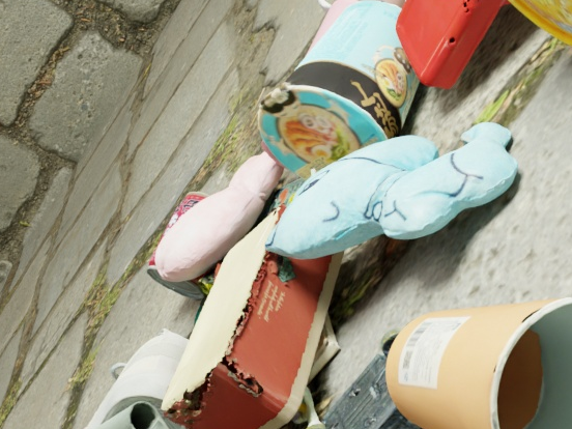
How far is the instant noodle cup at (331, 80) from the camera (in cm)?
73.1
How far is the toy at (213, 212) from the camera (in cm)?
88.4
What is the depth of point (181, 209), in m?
0.941
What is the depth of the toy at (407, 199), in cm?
60.5
